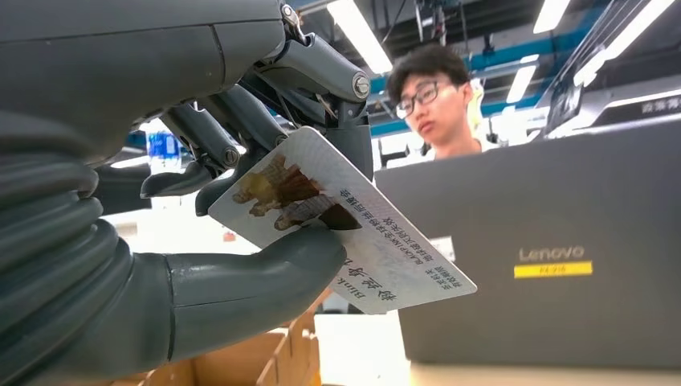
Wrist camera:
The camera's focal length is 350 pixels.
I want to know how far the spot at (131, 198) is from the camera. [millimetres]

About 765 millimetres.

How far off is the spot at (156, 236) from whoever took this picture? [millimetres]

About 642 millimetres.

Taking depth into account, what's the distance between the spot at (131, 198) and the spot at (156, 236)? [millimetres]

About 188 millimetres.

